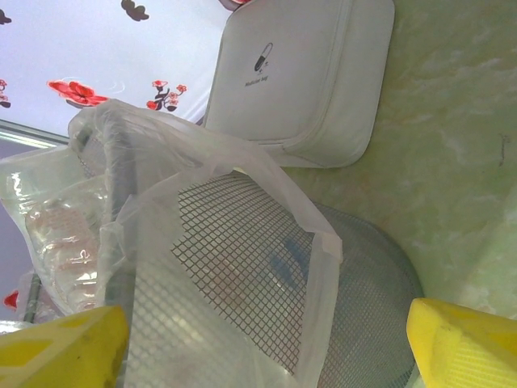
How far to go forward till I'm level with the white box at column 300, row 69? Approximately 30.4 cm.
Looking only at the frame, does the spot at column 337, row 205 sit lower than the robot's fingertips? No.
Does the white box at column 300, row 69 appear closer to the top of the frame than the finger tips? Yes.
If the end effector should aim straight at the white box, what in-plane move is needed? Right 4.2 cm; up 5.3 cm.
